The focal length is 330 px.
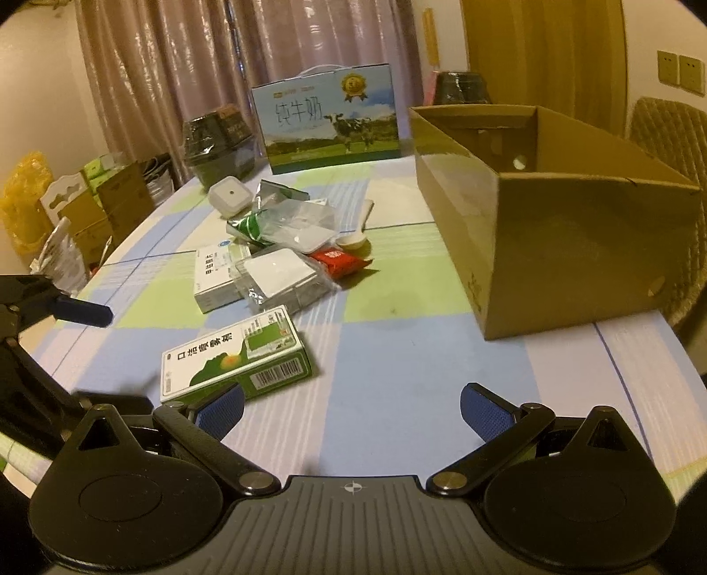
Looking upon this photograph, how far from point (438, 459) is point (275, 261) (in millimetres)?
229

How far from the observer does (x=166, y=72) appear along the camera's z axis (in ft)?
3.874

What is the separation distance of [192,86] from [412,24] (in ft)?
3.624

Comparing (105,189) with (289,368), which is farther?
(105,189)

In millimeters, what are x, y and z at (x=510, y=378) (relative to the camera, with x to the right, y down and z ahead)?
(111, 52, 210)

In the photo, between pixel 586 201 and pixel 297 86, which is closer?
pixel 586 201

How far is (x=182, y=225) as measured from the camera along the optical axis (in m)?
0.540

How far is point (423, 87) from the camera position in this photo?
4.128 ft

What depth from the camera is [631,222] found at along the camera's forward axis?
0.547 ft

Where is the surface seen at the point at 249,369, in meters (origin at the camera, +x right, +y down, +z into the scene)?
(-0.071, 0.044, 0.216)

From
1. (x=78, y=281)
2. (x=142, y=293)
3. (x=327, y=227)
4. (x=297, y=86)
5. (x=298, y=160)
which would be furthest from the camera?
(x=78, y=281)

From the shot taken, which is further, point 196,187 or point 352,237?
point 196,187

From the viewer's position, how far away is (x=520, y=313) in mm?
221

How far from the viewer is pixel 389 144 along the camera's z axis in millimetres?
597

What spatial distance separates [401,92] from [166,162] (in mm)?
1222

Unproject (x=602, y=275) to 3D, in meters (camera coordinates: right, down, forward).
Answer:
(0.188, -0.022, 0.197)

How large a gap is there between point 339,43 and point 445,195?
139.4 cm

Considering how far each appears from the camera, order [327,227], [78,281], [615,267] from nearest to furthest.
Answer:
[615,267] < [327,227] < [78,281]

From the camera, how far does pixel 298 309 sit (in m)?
0.302

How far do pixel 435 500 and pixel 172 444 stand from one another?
66 millimetres

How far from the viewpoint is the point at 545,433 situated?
7.4 centimetres

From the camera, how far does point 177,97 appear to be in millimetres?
1286

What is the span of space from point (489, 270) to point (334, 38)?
1.527 m
